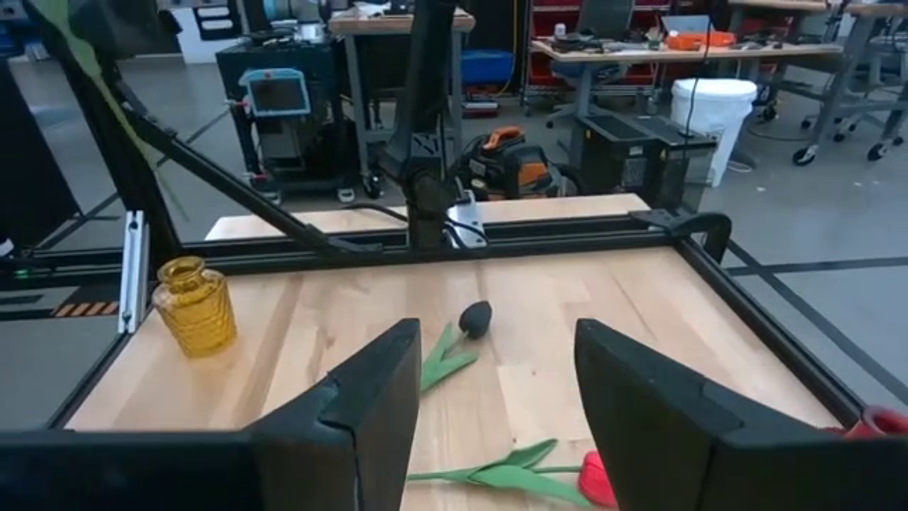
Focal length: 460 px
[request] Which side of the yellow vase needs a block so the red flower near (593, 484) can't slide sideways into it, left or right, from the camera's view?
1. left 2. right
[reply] 2. right
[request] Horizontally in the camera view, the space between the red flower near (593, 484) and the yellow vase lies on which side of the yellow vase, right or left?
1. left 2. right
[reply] 2. right
